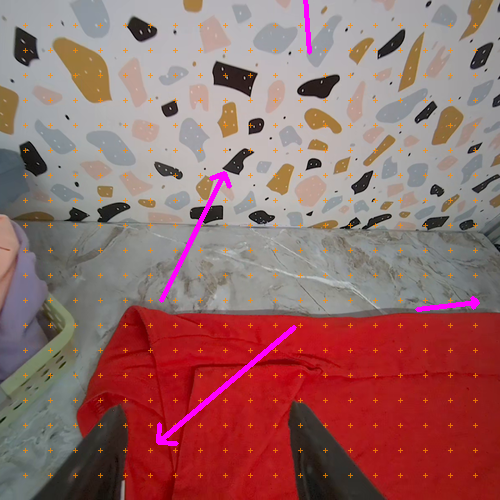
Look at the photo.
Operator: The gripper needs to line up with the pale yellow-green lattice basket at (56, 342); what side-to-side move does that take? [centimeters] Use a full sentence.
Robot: Seen from the wrist camera, the pale yellow-green lattice basket at (56, 342) is offset from the fingertips by 12.0 centimeters to the left.
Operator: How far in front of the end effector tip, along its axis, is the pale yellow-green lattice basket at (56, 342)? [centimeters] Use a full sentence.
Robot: Along the gripper's pointing direction, the pale yellow-green lattice basket at (56, 342) lies ahead of the fingertips by 11.2 centimeters.
